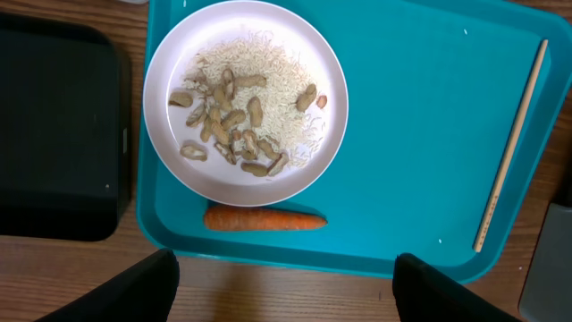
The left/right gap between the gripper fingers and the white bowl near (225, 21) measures 2.1 in to the left.
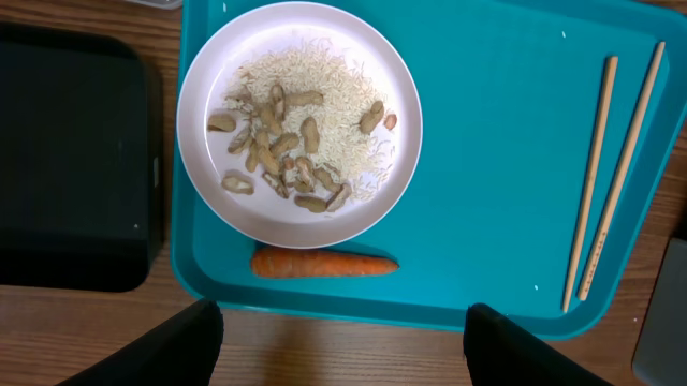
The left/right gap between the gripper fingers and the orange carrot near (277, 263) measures 2.2 in to the left.
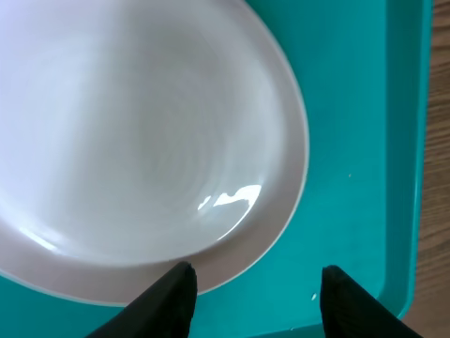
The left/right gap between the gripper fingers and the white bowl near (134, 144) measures 2.5 in to the left.
